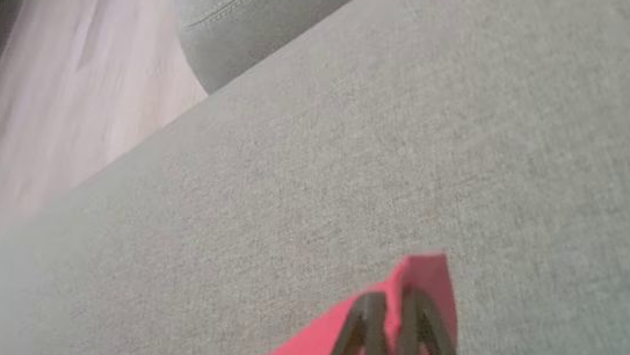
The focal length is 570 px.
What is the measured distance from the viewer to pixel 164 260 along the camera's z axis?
0.306 m

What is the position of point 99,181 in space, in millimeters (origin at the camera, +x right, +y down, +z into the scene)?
(-160, 5, 452)

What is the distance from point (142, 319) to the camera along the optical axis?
0.960 ft

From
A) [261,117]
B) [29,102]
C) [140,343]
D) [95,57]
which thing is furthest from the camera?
[29,102]

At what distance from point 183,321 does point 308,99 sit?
0.125 meters

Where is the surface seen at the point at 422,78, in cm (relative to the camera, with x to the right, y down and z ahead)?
(4.6, -4.2, 24.6)

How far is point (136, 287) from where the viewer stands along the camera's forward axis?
1.024 ft

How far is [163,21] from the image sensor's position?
160.2 cm

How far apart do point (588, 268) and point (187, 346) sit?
0.177 meters

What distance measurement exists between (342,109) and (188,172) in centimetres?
11.7

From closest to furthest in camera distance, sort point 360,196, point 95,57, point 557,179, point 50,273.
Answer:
point 557,179 → point 360,196 → point 50,273 → point 95,57

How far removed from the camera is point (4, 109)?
2.231 m

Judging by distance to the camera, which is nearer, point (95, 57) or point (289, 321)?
point (289, 321)

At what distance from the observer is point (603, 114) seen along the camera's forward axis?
178mm

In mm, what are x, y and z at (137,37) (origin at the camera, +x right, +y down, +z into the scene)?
(-473, -369, 1678)

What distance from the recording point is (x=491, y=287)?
17.1 cm

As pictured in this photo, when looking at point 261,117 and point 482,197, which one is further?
point 261,117

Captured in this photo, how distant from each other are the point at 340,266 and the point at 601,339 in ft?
0.334

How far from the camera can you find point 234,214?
0.932 ft

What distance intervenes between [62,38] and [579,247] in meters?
2.270

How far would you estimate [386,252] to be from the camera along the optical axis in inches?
8.12

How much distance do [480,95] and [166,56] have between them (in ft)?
4.467

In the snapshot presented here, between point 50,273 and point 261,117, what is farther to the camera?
point 50,273
